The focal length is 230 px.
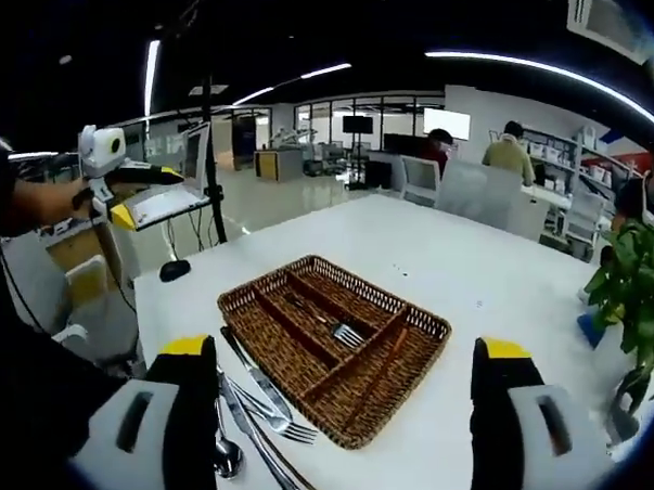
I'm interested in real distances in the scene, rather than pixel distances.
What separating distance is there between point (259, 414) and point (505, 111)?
592.2 cm

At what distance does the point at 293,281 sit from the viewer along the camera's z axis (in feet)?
1.590

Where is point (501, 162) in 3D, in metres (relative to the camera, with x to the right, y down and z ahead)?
(1.623, -0.772, 1.574)

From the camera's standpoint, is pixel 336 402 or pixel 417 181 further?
pixel 417 181

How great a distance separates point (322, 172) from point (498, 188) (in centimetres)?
545.8

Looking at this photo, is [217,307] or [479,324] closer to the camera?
[479,324]

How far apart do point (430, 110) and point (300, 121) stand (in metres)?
4.747

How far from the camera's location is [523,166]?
143.3 cm

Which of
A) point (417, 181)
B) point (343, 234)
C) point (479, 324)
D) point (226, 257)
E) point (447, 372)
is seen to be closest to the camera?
point (447, 372)

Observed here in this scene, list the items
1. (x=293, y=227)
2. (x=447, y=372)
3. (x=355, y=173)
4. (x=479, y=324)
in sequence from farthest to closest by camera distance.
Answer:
(x=355, y=173) > (x=293, y=227) > (x=479, y=324) > (x=447, y=372)

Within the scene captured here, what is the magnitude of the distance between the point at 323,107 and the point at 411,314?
673.8 centimetres

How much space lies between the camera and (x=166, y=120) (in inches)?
183.77

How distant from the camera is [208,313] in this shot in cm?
41.9

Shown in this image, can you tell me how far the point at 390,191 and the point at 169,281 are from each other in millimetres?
4442

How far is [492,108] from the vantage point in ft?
11.281

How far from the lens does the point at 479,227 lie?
0.818 metres

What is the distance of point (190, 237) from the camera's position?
9.100 ft

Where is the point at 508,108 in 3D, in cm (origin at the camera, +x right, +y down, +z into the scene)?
(394.0, -299.8, 314.9)

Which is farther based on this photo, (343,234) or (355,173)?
(355,173)

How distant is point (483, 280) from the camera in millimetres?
496

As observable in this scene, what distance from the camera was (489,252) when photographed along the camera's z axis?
0.625 meters

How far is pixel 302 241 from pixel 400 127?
19.754ft

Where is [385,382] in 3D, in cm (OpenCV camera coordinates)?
(8.3, 20.5, 28.7)
